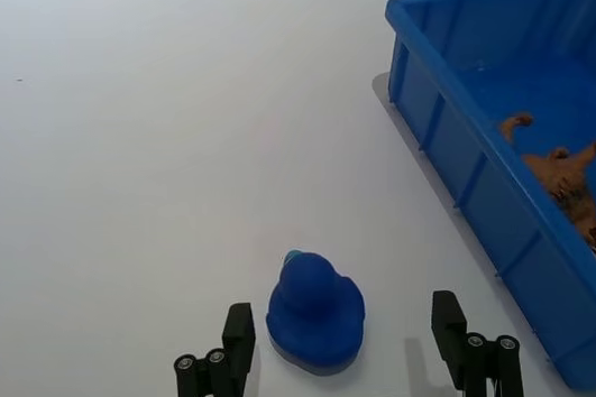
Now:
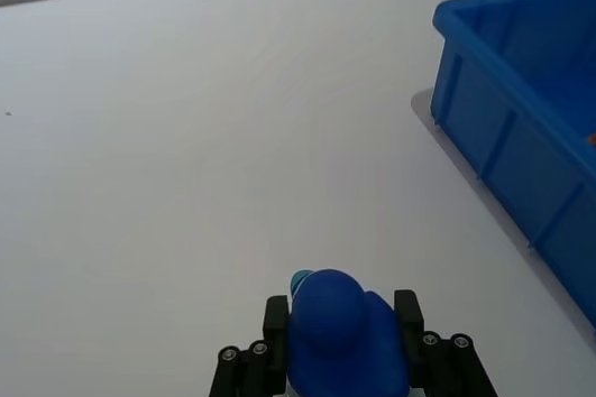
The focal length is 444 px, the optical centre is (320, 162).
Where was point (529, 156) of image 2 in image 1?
[454, 131]
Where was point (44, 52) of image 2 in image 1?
[47, 26]
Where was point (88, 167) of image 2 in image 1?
[86, 128]
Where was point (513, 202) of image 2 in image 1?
[446, 171]
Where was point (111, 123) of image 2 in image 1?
[107, 92]
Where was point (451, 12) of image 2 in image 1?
[400, 7]
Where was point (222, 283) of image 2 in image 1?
[197, 226]
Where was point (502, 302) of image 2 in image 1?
[427, 251]
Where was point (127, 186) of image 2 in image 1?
[119, 146]
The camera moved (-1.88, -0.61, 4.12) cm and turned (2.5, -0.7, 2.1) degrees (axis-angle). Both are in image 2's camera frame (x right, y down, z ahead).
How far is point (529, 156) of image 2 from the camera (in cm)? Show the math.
In image 1: (454, 131)
Lens distortion: small
Without the rotation = (454, 131) rotated by (-2.5, 0.7, -2.1) degrees = (459, 145)
Shift in x = 459 - 529 = -70 px
Pixels from centre = 459 - 320 = 139 px
Depth = (focal length * move right - pixels from centre * move ahead) / shift = (444 * (-1.88) - 139 * 4.12) / (-70) = (-834.72 - 572.68) / (-70) = -1407.4 / (-70) = 20.1 cm
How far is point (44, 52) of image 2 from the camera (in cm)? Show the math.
In image 1: (47, 26)
Lens distortion: small
Without the rotation = (47, 26) rotated by (-2.5, 0.7, -2.1) degrees = (53, 58)
Shift in x = 53 - 44 = 9 px, too small to triangulate
Depth ~ 29.1 cm
